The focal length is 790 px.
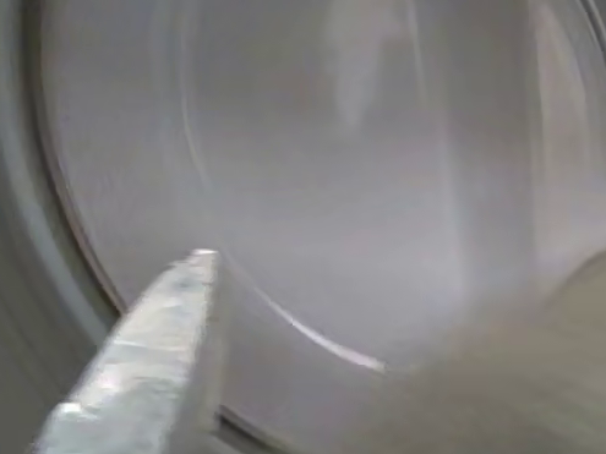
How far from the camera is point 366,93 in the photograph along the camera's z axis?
1.837ft

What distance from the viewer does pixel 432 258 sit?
1.894 feet

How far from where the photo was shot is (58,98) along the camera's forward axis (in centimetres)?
54.9

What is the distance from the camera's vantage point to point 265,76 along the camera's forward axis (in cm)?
56.9

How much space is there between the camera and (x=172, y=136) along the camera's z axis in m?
0.578

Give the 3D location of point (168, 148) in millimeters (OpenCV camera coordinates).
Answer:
(-94, -54, 579)

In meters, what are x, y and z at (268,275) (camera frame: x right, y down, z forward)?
(-0.026, 0.038, 0.613)

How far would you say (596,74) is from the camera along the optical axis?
0.529m

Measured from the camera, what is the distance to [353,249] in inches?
23.41

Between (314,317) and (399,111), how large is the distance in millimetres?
172

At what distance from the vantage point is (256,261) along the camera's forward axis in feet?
2.001

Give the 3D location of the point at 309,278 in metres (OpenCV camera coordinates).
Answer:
(0.005, 0.040, 0.610)

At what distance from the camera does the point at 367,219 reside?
583 mm
